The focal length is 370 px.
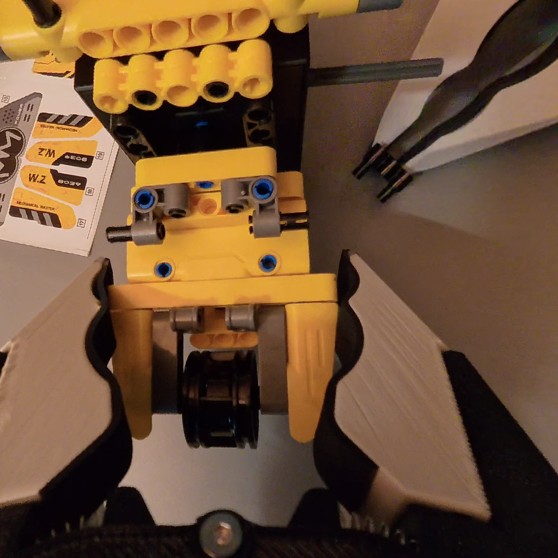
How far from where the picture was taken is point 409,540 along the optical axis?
5.9cm

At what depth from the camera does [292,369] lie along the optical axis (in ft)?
0.348

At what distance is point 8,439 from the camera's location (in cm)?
6.1

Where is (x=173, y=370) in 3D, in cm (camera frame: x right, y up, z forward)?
(-3.2, -2.8, 10.4)

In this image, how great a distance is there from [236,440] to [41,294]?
140mm

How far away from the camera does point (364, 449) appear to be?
6.9 centimetres

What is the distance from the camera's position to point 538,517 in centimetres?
6.3

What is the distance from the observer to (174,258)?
11.0 cm

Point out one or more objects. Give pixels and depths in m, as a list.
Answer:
- yellow brick model (206,161): 0.102 m

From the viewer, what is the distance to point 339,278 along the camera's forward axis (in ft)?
0.412

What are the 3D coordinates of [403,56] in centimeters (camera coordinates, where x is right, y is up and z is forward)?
(6.1, 11.3, 21.2)

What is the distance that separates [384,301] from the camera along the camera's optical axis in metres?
0.109
